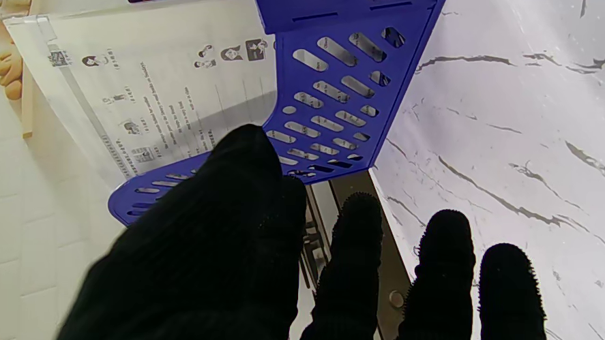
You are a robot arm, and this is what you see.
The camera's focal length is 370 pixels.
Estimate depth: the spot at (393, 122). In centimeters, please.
38.6 cm
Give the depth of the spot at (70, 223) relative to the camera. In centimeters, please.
62.9 cm
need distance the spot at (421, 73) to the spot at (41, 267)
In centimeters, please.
61.4 cm
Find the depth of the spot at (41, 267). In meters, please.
0.594 m
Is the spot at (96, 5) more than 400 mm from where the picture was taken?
yes
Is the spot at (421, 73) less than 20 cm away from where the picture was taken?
no
